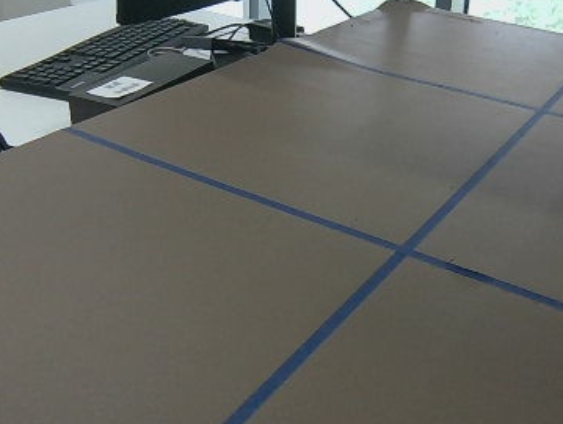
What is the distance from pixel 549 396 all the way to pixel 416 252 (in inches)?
6.92

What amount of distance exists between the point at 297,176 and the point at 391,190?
9.1cm

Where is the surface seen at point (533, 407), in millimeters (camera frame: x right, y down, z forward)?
(155, 120, 437)

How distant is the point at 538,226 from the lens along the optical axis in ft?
2.061

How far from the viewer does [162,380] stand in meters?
0.455

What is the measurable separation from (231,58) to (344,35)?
0.180m

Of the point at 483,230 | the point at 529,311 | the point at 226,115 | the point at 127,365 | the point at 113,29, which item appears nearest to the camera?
the point at 127,365

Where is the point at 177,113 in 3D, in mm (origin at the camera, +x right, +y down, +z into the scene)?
(-114, -109, 823)

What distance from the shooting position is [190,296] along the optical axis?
53.0 centimetres

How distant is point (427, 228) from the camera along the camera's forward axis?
621 mm

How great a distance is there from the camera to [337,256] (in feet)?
1.900

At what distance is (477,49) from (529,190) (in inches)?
17.85

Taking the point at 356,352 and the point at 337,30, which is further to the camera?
the point at 337,30

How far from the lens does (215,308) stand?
0.518m

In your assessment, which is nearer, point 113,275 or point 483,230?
point 113,275

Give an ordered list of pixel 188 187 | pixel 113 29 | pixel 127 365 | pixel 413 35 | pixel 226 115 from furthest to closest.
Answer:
pixel 113 29 → pixel 413 35 → pixel 226 115 → pixel 188 187 → pixel 127 365

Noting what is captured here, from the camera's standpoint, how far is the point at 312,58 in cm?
100.7

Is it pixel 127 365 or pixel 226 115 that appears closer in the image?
pixel 127 365

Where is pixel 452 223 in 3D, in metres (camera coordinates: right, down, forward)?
(0.150, 0.010, 0.627)

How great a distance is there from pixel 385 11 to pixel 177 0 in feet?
1.277

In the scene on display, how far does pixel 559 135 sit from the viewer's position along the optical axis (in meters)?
0.805

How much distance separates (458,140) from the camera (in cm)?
78.6
